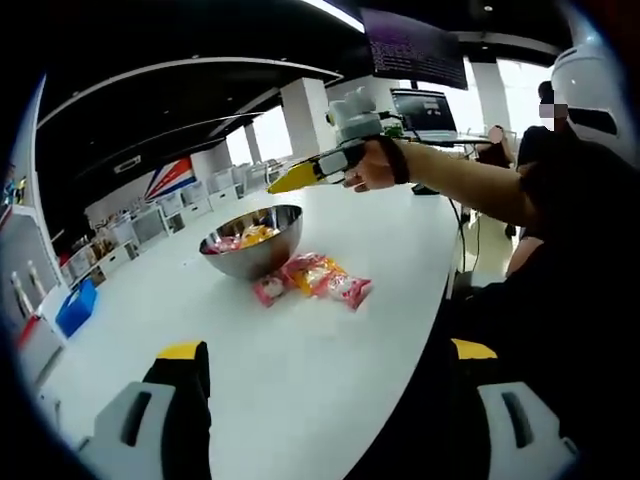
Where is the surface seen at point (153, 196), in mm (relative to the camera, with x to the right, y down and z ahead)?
(-6669, -1801, 5876)

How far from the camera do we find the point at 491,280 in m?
0.333

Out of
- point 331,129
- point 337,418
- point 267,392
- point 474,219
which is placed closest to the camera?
point 337,418

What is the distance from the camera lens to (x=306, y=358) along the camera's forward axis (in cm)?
20.1

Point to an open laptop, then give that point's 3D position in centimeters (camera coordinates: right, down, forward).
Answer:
(425,113), at (45.2, -60.1, 76.2)

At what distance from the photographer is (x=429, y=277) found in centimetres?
27.0

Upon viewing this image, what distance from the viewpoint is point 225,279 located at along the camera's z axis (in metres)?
0.383

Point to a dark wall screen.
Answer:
(410, 48)

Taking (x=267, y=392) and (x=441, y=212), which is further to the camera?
(x=441, y=212)

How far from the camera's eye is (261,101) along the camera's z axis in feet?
14.015

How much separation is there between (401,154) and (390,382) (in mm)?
275

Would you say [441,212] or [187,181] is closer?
[441,212]

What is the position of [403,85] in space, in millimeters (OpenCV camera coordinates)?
(1626, -3386, 3363)

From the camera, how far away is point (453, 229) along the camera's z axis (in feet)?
1.208

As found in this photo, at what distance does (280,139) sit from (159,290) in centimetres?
547.0

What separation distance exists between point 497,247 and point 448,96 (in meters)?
3.335

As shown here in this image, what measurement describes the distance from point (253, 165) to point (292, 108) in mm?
2227

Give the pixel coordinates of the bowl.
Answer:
(252,243)

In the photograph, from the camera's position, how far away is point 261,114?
16.123 ft

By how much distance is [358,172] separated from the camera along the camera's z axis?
0.315 m
